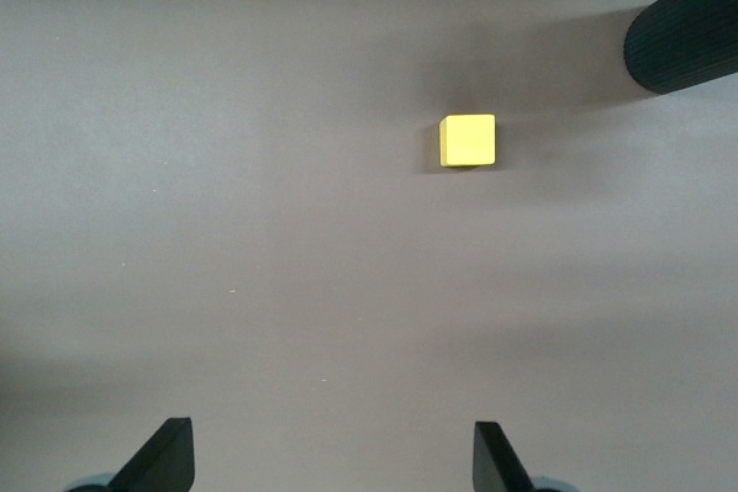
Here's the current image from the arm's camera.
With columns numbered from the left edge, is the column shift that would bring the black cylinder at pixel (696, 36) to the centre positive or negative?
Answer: negative
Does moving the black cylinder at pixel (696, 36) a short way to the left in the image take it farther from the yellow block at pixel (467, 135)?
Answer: no
